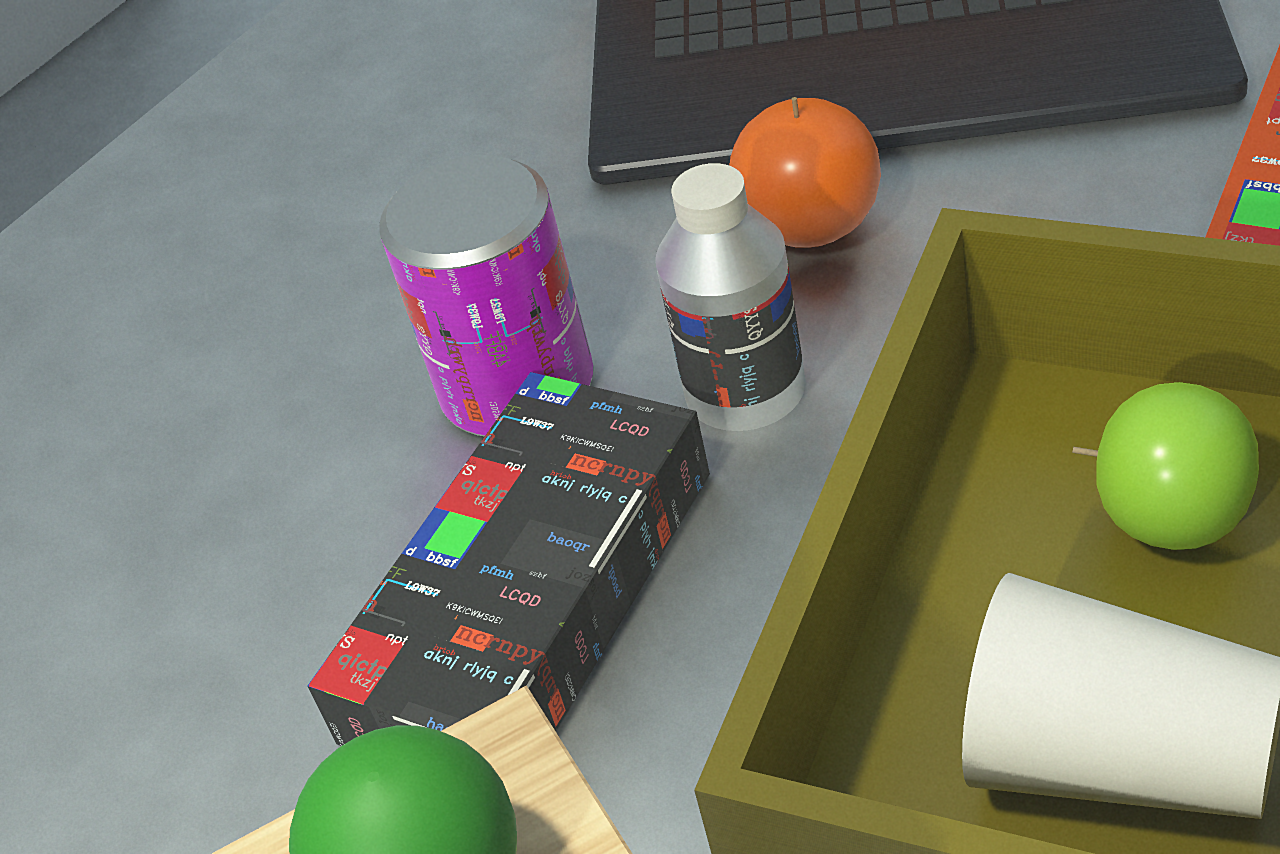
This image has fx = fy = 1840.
Operator: How much distance separates the camera from the box located at (519, 562) in cm?
Robot: 72.8
Operator: Need depth of point (400, 421) from the camera. [cm]
Robot: 85.8
Operator: Of the bottle located at (729, 304) and the cup located at (1117, 707), which has the smaller depth?
Robot: cup
Operator: How far does the camera sit from the can located at (484, 284) in cm?
Robot: 76.8
Operator: From where this photo was taken, how far away is point (1001, 80) in cm?
Robot: 94.1
